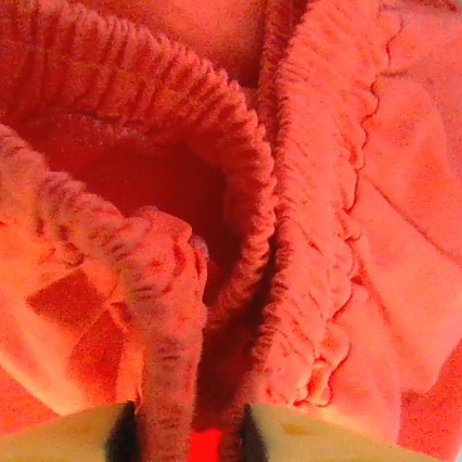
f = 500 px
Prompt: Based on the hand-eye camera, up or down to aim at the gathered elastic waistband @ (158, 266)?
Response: Up.

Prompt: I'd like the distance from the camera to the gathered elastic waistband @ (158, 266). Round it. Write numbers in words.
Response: Three inches.

